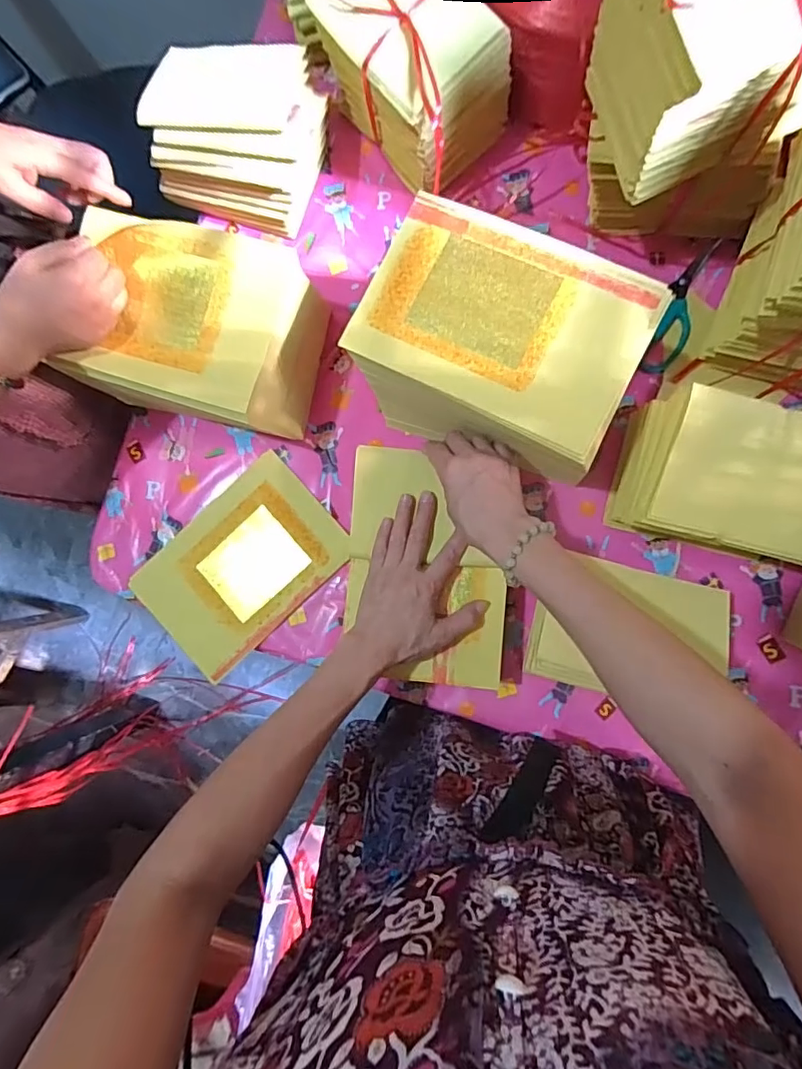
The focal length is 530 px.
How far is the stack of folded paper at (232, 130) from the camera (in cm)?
60.5
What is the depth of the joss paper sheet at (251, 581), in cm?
62.6
